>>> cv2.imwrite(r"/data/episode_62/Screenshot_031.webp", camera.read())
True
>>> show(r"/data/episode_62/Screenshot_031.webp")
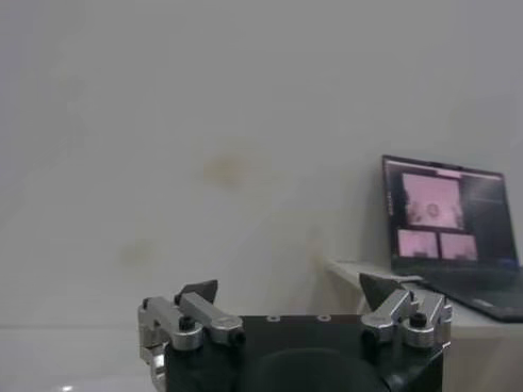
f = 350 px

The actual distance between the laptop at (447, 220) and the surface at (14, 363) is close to 85.4 cm.
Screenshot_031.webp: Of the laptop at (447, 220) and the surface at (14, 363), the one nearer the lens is the surface at (14, 363).
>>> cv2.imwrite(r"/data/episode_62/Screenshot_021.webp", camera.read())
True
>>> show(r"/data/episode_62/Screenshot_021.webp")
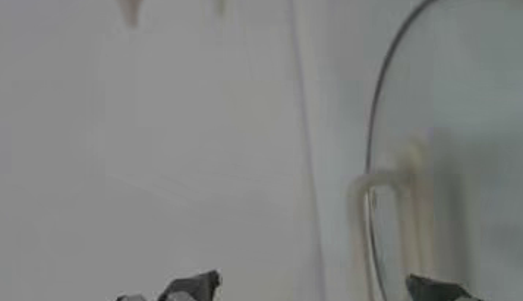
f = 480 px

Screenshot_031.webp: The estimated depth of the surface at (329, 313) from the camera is 80.7 cm.
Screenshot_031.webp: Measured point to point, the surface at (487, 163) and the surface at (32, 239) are 106.1 cm apart.
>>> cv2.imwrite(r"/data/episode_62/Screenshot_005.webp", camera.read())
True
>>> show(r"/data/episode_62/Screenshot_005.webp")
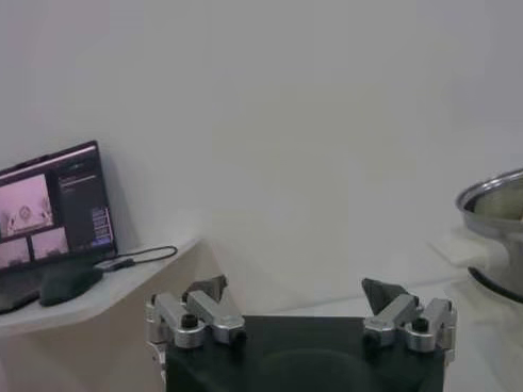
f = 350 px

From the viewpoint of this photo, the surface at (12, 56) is 92.6 cm away.
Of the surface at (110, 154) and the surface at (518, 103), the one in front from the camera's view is the surface at (518, 103).
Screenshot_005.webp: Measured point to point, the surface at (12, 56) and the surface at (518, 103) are 115.2 cm apart.
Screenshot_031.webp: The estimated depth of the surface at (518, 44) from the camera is 92.9 cm.
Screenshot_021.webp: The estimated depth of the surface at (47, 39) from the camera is 62.3 cm.
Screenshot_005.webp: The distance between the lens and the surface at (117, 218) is 86.5 cm.
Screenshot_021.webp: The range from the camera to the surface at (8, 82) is 62.0 cm.
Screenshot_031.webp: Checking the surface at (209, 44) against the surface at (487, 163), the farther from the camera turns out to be the surface at (487, 163).
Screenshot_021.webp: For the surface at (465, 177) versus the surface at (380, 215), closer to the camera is the surface at (465, 177).
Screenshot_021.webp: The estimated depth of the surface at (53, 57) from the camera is 62.2 cm.
